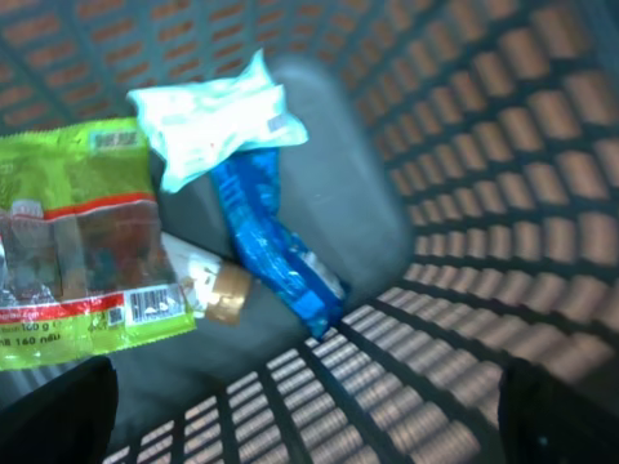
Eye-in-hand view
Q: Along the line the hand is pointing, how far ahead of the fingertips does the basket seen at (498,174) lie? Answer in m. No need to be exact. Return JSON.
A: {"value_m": 0.18}
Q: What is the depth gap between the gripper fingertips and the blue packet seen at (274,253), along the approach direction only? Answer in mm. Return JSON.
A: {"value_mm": 212}
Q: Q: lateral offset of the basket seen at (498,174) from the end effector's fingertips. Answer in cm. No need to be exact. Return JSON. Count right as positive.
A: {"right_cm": 12}
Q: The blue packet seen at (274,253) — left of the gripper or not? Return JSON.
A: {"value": true}
